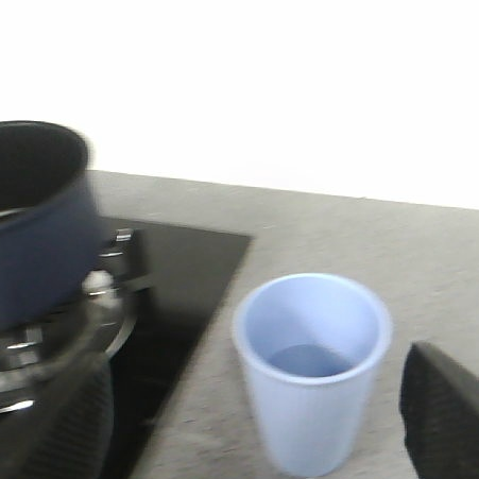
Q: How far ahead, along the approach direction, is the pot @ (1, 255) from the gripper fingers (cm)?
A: 19.7 cm from the fingertips.
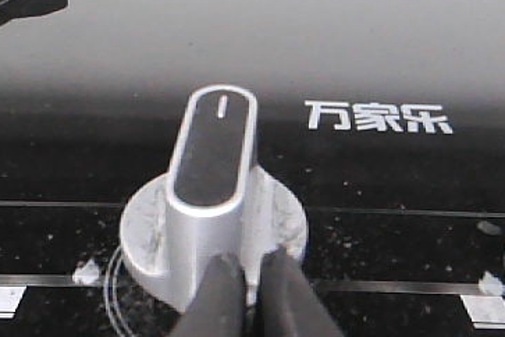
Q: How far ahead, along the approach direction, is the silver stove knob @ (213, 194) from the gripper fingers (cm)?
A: 1.8 cm from the fingertips.
